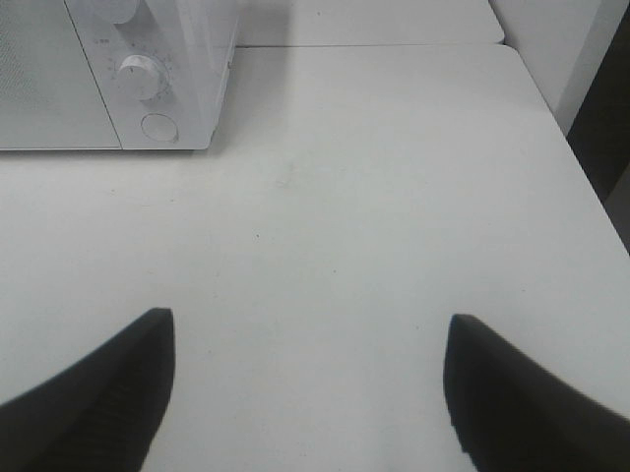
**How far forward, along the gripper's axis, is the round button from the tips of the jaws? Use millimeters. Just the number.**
395

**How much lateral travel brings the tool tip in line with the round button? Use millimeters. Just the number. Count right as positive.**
-146

